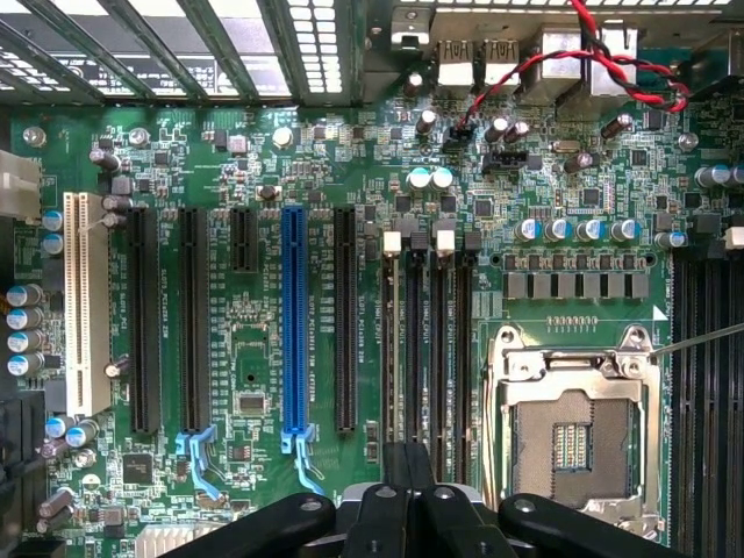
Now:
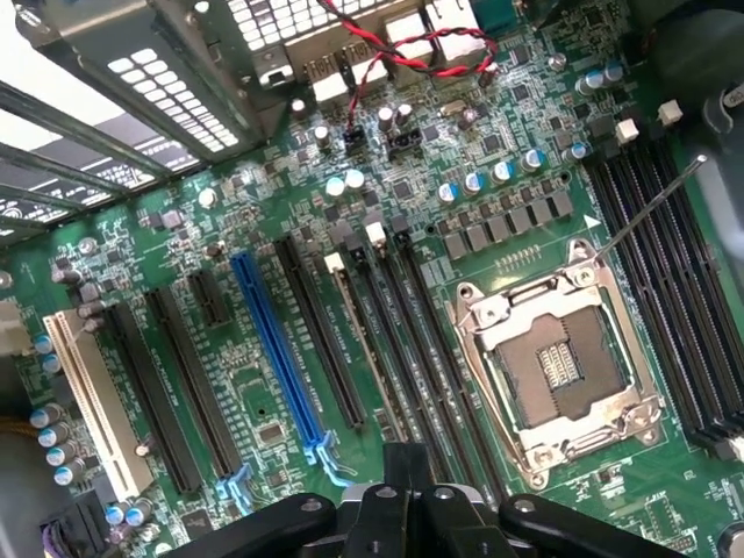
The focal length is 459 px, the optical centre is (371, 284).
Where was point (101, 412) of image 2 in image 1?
[86, 314]
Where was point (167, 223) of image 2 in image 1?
[231, 147]
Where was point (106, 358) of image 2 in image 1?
[111, 260]
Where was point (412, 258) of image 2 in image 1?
[468, 281]
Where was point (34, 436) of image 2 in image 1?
[4, 313]
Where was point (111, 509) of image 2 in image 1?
[53, 419]
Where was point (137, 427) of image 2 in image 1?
[115, 344]
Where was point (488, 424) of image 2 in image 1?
[477, 480]
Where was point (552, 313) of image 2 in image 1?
[586, 391]
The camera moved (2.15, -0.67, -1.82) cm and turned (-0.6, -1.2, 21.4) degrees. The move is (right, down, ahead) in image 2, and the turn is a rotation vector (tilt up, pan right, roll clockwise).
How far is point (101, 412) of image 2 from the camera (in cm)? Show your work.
In image 1: (86, 314)
Lens distortion: small
Without the rotation = (86, 314) rotated by (0.6, 1.2, -21.4) degrees = (129, 408)
Shift in x = 129 - 101 = 28 px
Pixels from centre = 129 - 371 = -242 px
Depth = (focal length · move right - pixels from centre · move ahead) / shift = (459 · 2.15 - (-242) · (-1.82)) / 28 = (986.85 - 440.44) / 28 = 546.41 / 28 = 19.5 cm
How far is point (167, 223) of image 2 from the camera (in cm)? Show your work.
In image 1: (231, 147)
Lens distortion: small
Without the rotation = (231, 147) rotated by (0.6, 1.2, -21.4) degrees = (200, 201)
Shift in x = 200 - 167 = 33 px
Pixels from centre = 200 - 371 = -171 px
Depth = (focal length · move right - pixels from centre · move ahead) / shift = (459 · 2.15 - (-171) · (-1.82)) / 33 = (986.85 - 311.22) / 33 = 675.63 / 33 = 20.5 cm
